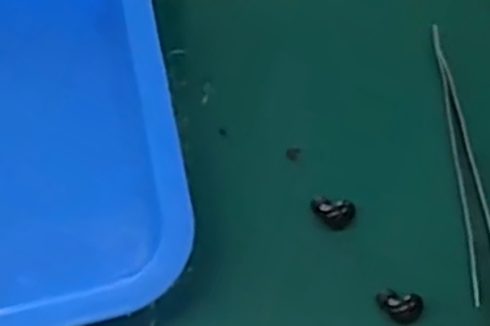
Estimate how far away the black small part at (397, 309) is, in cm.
36.1
